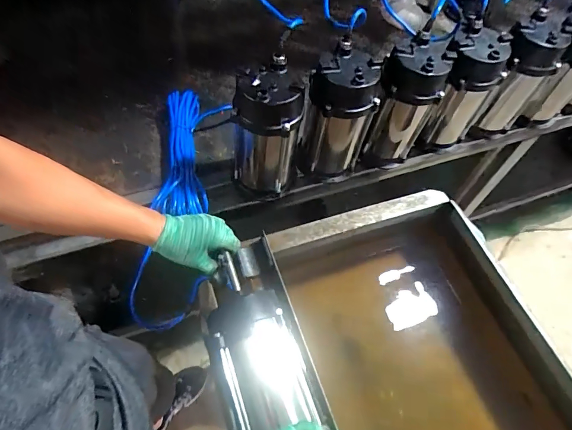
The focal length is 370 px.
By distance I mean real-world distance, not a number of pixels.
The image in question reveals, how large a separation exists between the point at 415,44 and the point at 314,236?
1.325 ft

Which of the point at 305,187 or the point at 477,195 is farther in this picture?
the point at 477,195

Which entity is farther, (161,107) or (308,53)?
(308,53)

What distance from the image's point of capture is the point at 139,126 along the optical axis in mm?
890

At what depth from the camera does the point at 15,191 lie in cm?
44.2

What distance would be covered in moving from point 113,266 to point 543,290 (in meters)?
1.673

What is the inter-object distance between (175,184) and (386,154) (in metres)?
0.469

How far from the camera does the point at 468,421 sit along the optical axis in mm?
710

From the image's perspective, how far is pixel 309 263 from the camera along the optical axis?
2.835ft

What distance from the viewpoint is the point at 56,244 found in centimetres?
69.4

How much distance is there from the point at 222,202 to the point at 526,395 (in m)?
0.745

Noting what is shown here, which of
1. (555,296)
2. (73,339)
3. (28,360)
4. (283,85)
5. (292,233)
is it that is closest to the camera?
(28,360)

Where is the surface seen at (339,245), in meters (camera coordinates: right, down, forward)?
(0.122, 0.070, 0.860)

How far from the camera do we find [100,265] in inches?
48.40

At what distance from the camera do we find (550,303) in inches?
60.28

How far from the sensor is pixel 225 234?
61.8cm

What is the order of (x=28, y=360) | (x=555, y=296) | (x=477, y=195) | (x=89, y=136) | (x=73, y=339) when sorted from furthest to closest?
(x=555, y=296)
(x=477, y=195)
(x=89, y=136)
(x=73, y=339)
(x=28, y=360)

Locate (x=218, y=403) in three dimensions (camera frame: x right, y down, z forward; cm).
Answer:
(-23.5, 65.8, 130.8)

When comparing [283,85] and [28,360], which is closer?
[28,360]

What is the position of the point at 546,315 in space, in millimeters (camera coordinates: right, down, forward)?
(1054, 406, 1512)

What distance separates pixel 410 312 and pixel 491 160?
2.052 ft

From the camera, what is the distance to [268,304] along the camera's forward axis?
564 mm

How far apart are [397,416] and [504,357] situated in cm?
27.4
